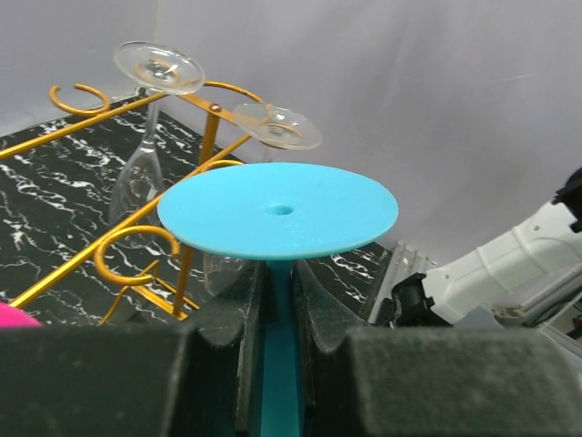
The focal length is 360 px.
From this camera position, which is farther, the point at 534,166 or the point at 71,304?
the point at 534,166

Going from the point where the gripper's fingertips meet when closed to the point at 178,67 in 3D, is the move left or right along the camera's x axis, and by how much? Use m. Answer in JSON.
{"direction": "left", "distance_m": 0.085}

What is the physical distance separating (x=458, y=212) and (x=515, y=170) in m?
0.128

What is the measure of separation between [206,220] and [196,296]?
1.501 ft

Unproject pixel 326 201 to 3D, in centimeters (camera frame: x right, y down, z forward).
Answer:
(1.4, -0.6, 11.9)

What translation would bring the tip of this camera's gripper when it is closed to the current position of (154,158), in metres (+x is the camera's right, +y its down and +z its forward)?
(-0.125, -0.079, 0.197)

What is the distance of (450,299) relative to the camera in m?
0.460

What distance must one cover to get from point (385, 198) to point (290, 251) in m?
0.045

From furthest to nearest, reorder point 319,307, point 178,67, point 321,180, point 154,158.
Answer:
point 154,158 > point 178,67 > point 321,180 > point 319,307

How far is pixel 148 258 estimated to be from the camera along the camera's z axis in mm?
555

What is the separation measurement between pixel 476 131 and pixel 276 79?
1.305 ft

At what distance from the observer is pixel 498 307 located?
2.502 feet

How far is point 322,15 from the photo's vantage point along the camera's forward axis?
64.4cm

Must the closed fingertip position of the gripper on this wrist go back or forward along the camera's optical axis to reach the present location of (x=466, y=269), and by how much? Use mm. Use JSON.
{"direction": "forward", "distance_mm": 305}

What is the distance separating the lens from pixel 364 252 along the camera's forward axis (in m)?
0.754

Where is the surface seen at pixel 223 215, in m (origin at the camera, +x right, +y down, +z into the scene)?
(-0.019, -0.002, 0.110)

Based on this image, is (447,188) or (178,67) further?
(447,188)

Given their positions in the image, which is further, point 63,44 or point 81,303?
point 63,44

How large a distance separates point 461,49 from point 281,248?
63.1 centimetres

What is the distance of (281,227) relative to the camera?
0.341 feet

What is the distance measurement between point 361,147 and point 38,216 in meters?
0.586

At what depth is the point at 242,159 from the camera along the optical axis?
0.858 metres

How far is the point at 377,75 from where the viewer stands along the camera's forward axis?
2.135 feet

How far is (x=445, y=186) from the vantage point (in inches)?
27.44

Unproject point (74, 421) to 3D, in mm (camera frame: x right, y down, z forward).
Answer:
(-17, 17, 29)

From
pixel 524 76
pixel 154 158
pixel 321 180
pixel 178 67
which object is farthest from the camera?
pixel 524 76

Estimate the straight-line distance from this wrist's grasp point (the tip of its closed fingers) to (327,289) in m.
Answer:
0.511
